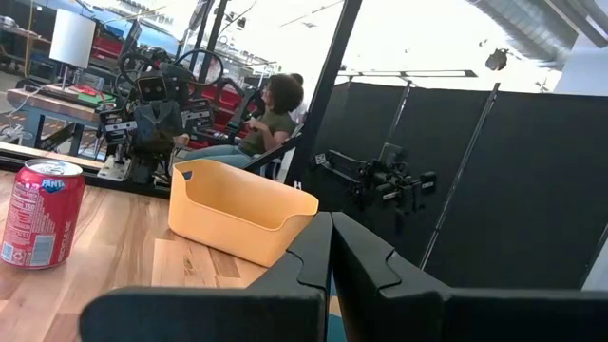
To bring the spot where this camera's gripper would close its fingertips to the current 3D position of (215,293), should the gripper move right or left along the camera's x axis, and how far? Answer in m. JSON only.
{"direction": "left", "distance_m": 0.020}

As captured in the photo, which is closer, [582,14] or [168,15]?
[582,14]

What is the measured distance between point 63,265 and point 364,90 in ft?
9.845

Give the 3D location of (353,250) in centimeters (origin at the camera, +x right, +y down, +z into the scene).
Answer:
(1.2, 1.9, 7.6)

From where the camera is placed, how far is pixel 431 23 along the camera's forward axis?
325.0 centimetres

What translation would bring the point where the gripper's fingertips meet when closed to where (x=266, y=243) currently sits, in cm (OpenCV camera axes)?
(-7.9, 10.4, 42.8)

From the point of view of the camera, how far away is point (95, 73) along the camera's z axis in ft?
7.876

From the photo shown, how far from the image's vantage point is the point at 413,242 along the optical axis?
230.0 cm

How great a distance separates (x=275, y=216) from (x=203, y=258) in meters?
0.212

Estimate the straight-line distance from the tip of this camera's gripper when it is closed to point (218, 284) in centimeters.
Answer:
40.2

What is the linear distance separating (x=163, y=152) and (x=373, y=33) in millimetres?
3366

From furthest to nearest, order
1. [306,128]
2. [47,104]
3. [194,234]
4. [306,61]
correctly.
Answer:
[306,61] > [47,104] > [306,128] > [194,234]

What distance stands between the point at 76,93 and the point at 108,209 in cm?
150.9

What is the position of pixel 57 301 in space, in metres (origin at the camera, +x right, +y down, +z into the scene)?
(-0.270, 0.139, 0.330)

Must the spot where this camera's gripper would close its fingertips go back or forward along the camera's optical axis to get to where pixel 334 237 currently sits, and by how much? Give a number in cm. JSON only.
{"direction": "back", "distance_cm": 2.3}

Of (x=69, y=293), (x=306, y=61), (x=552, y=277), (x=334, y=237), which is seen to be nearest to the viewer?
(x=334, y=237)

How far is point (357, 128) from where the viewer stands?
307.7 centimetres

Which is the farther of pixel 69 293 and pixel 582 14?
pixel 582 14

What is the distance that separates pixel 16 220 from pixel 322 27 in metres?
4.044

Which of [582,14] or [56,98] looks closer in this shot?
[56,98]

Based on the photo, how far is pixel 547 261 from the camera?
5.232 feet

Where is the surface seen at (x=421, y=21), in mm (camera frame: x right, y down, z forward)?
(1237, -1631, 3278)

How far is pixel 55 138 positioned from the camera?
1653mm

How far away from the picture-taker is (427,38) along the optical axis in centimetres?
331.9

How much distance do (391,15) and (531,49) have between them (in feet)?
4.608

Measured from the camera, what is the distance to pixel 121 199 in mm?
625

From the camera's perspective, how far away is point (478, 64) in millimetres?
3181
